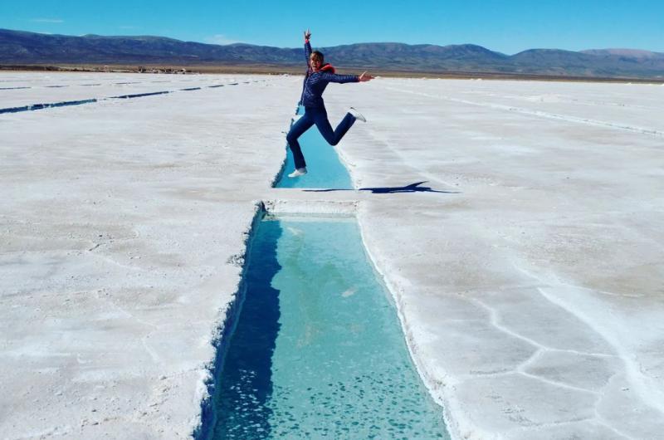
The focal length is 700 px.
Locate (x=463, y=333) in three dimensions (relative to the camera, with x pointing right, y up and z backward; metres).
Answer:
(0.62, -0.53, -3.28)

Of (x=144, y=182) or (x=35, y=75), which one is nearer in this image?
(x=144, y=182)

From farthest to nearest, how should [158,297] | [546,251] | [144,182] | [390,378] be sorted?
1. [144,182]
2. [546,251]
3. [158,297]
4. [390,378]

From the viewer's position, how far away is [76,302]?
353 centimetres

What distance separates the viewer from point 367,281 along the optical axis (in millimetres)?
4348

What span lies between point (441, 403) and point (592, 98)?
2981cm

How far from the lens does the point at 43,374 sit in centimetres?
271

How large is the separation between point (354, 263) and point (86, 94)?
21719mm

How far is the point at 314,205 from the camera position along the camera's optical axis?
20.3 ft

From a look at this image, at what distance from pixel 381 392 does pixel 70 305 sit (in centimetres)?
165

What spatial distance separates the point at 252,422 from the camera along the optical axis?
2615 millimetres

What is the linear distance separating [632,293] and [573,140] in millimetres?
8404

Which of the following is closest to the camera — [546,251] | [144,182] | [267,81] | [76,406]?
[76,406]

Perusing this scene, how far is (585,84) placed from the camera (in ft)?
225

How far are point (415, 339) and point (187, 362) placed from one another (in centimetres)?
106

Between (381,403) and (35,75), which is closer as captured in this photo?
(381,403)

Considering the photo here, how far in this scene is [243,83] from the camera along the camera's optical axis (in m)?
44.1

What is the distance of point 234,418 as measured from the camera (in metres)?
2.64

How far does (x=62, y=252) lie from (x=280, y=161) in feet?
14.2

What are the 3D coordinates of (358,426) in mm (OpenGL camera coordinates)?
(98, -773, -2605)

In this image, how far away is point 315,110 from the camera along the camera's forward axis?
6.58 meters

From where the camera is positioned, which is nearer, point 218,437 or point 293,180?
point 218,437

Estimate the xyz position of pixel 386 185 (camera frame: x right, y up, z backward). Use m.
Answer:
(0.55, 0.35, -7.10)
